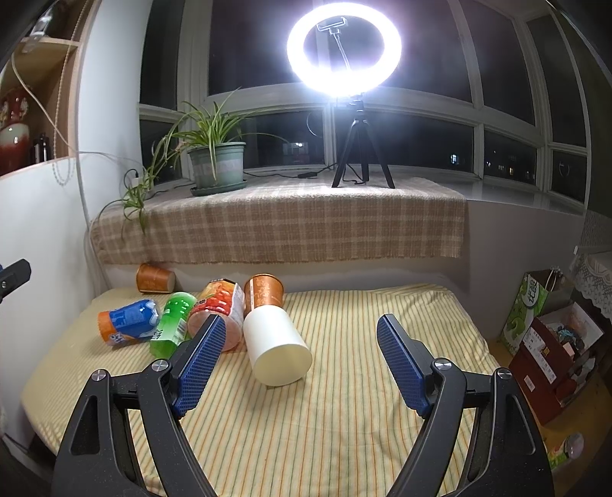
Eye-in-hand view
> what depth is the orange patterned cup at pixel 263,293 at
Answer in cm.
36.4
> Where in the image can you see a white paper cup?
276,346
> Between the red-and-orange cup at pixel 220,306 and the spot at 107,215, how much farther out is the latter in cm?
16.1
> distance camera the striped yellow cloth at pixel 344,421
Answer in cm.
21.1
